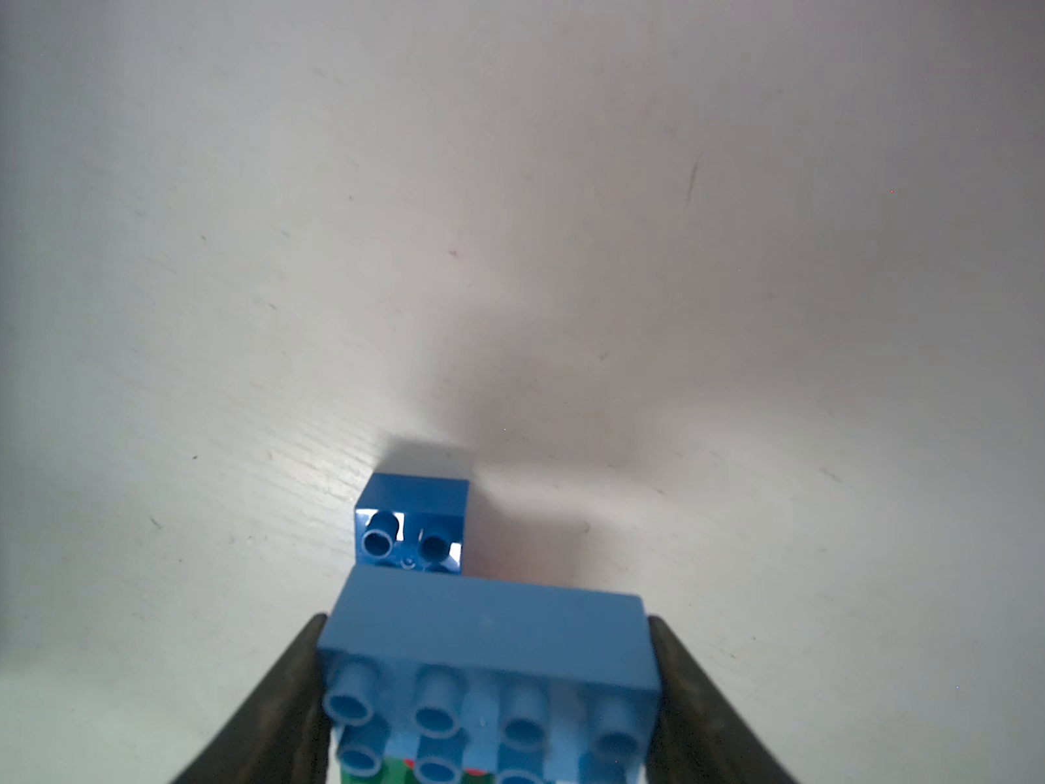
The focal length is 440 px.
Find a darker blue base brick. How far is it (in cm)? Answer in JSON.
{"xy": [413, 517], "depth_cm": 12.1}
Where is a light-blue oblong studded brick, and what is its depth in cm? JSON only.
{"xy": [486, 632], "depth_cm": 8.2}
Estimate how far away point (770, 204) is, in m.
0.12
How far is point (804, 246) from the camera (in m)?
0.12
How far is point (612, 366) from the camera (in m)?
0.13
